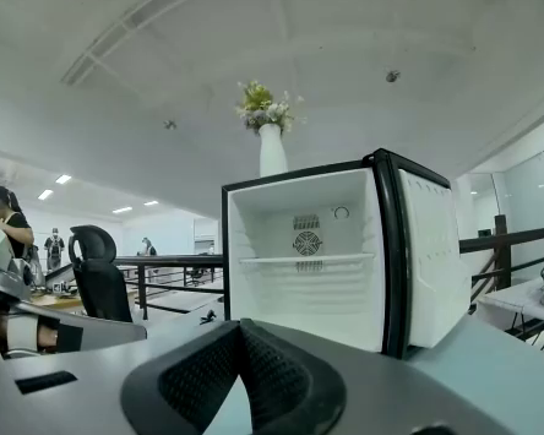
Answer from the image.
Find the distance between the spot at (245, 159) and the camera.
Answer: 3.58 m
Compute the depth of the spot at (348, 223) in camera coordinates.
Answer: 0.58 m
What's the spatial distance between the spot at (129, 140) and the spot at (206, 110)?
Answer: 1.25 m
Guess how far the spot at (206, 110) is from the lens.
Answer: 2.48 m
